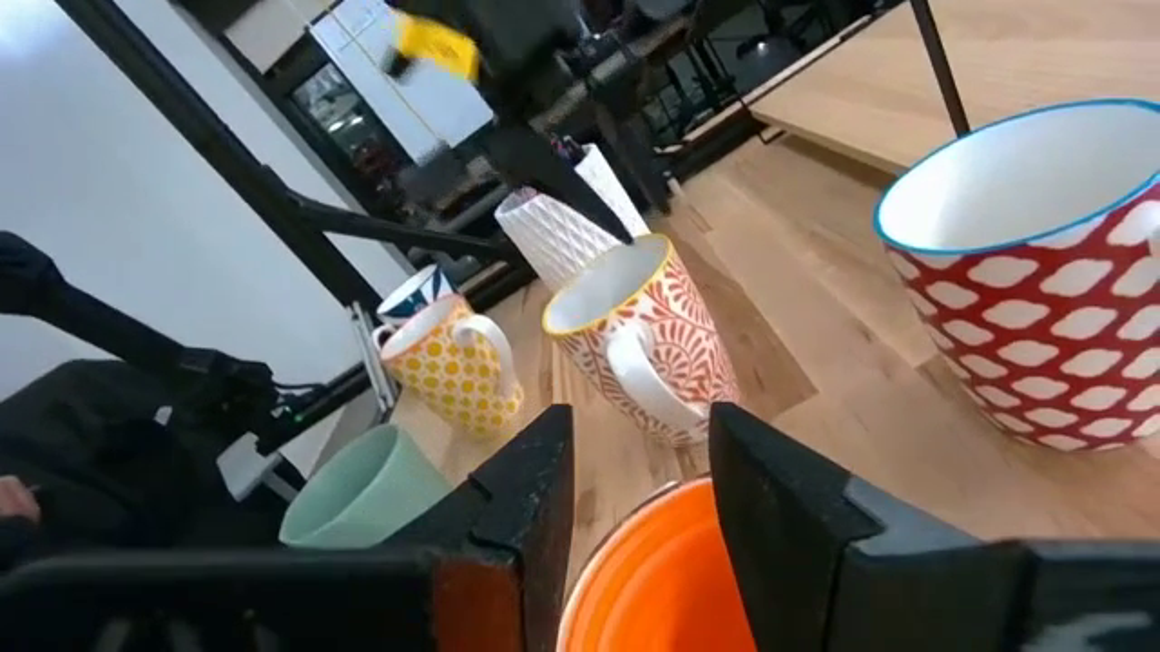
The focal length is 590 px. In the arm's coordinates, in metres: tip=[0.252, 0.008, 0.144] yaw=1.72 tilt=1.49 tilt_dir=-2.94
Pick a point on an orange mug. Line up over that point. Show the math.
Orange mug: pixel (635, 571)
Going straight down, the gripper lands: below the image
Offset right in the image ≈ -0.040 m
Offset up in the image ≈ 0.036 m
Image right, in the arm's axes = (cos(yaw), sin(yaw)) = (cos(1.72), sin(1.72)) = (-0.149, 0.989)
Image up, in the arm's axes = (-sin(yaw), cos(yaw)) = (-0.989, -0.149)
Move = offset right × image right + offset up × image up = -0.040 × (-0.149, 0.989) + 0.036 × (-0.989, -0.149) = (-0.030, -0.045) m
New position = tip + move = (0.252, 0.008) + (-0.030, -0.045) = (0.222, -0.037) m
Length of the move = √((-0.030)² + (-0.045)²) = 0.054 m
Lined up before the move (within 0.02 m)? 0.054 ≥ 0.02, so no
